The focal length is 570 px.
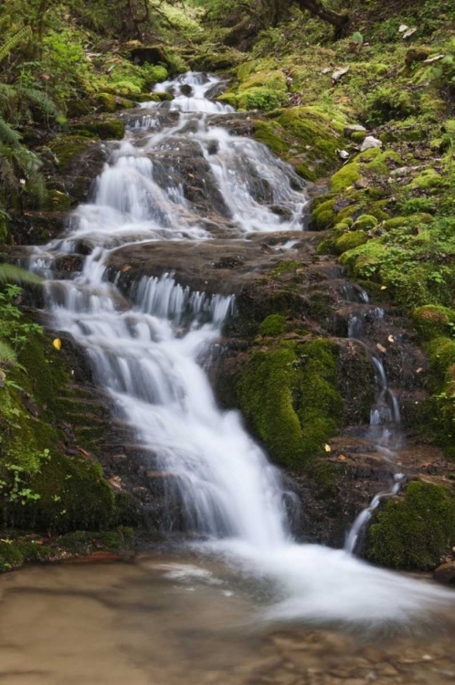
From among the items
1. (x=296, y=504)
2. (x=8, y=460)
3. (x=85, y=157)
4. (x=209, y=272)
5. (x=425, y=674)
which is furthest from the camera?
(x=85, y=157)

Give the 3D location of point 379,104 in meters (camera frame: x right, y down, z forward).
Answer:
(4.18, -6.54, 15.69)

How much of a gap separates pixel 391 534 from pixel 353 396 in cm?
183

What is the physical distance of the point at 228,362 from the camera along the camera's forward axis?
22.9 ft

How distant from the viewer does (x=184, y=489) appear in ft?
17.4

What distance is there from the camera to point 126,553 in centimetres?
459

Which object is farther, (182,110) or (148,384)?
(182,110)

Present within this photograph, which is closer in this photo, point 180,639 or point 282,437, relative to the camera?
point 180,639

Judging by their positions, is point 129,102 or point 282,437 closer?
point 282,437

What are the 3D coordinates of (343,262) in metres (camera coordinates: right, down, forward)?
(1.73, -1.19, 8.46)

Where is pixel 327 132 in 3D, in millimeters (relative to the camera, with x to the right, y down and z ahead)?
(2648, -5549, 15102)

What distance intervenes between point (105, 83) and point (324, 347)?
14910 millimetres

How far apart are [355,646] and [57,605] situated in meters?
1.82

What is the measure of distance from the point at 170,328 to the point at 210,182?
593 centimetres

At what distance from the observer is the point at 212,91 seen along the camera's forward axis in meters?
20.3

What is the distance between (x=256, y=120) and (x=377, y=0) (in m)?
9.82

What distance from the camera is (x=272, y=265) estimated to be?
8438 millimetres

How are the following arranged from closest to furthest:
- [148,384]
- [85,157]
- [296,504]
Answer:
1. [296,504]
2. [148,384]
3. [85,157]

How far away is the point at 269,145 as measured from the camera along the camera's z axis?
14.4 m

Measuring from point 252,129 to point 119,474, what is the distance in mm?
11959

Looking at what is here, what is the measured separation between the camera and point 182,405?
6551 mm

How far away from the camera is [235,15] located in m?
28.8

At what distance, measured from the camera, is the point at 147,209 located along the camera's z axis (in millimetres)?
11492
